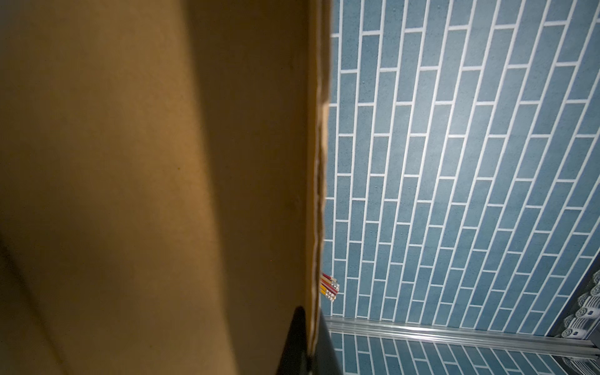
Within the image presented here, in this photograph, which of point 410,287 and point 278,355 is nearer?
point 278,355

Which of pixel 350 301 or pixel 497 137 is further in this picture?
pixel 350 301

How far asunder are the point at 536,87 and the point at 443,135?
17.8cm

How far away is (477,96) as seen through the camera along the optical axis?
1.453ft

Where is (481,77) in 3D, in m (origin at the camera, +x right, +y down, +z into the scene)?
(0.358, -0.228, 0.430)

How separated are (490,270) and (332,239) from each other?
0.448m

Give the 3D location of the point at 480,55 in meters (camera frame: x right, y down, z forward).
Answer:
(0.345, -0.261, 0.417)

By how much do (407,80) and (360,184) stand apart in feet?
0.780

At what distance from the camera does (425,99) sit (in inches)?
18.03

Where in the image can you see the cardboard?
(130, 162)

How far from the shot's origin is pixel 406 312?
27.33 inches

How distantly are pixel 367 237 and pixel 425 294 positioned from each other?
26.5cm

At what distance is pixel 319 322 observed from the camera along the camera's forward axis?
8.1 cm

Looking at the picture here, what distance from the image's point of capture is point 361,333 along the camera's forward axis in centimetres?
71.1

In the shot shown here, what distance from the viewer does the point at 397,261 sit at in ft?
2.045

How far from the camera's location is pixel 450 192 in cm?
52.7

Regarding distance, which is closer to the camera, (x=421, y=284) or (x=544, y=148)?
(x=544, y=148)

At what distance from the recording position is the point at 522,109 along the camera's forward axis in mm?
441
